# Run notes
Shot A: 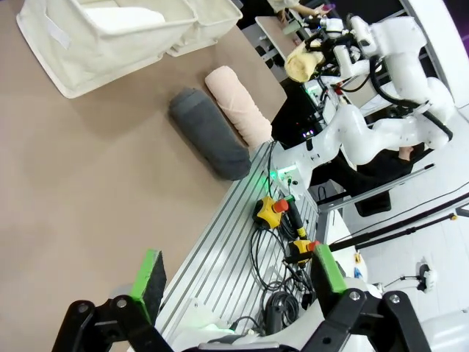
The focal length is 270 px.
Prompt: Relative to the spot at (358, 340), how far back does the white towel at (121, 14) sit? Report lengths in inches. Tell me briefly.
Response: About 4.5 inches further away.

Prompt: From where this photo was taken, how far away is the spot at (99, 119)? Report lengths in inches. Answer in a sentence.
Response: It's 14.9 inches away.

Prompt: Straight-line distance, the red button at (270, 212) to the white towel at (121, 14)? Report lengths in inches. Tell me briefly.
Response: roughly 26.2 inches

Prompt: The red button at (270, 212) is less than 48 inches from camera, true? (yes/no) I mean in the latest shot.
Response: yes

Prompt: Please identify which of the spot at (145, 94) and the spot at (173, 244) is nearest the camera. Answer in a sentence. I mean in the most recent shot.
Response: That would be the spot at (173, 244).

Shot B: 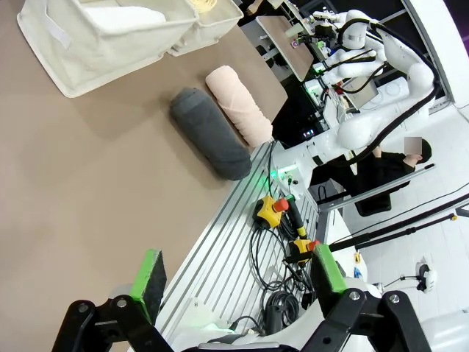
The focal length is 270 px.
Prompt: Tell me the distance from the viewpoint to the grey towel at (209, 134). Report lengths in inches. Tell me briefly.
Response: Somewhere near 19.3 inches.

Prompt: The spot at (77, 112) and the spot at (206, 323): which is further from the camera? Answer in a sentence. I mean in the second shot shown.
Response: The spot at (206, 323) is the farther one.

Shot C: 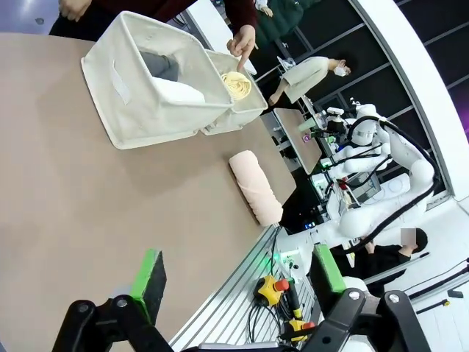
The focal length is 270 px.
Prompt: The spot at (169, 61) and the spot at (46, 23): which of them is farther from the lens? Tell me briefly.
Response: Probably the spot at (46, 23).

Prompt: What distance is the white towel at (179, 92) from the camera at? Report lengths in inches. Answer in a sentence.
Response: The white towel at (179, 92) sits about 21.5 inches away.

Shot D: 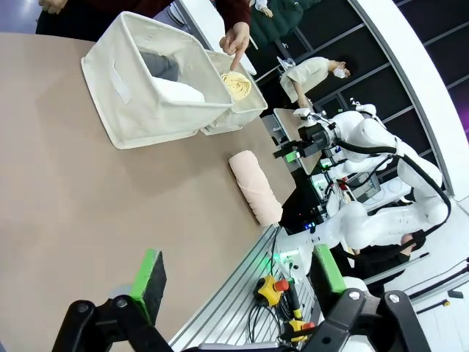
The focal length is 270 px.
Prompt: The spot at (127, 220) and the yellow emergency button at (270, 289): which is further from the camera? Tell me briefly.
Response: The yellow emergency button at (270, 289), by depth.

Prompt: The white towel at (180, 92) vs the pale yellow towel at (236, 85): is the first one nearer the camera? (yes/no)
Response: yes

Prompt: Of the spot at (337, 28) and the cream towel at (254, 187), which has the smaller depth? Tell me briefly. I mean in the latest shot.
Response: Should be the cream towel at (254, 187).

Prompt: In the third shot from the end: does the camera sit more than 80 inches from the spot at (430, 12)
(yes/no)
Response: yes

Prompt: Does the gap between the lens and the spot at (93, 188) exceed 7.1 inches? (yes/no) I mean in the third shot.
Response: yes

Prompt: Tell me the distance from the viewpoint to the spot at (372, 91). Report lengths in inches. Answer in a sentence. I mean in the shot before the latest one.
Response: Its depth is about 147.4 inches.

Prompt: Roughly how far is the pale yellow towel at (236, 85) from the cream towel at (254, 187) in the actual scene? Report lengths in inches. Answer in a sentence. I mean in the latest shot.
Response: That's roughly 10.7 inches.

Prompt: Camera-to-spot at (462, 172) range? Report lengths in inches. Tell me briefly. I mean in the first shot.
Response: 91.2 inches from the camera.

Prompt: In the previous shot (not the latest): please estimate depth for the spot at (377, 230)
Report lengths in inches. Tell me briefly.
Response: Roughly 34.7 inches.

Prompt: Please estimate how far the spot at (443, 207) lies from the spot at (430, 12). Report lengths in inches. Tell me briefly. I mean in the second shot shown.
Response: Roughly 161.3 inches in a straight line.

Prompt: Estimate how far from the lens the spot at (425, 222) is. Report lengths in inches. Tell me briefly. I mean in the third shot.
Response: Approximately 136.5 inches.

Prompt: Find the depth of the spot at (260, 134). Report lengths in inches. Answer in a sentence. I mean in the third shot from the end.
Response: The camera is 25.4 inches from the spot at (260, 134).

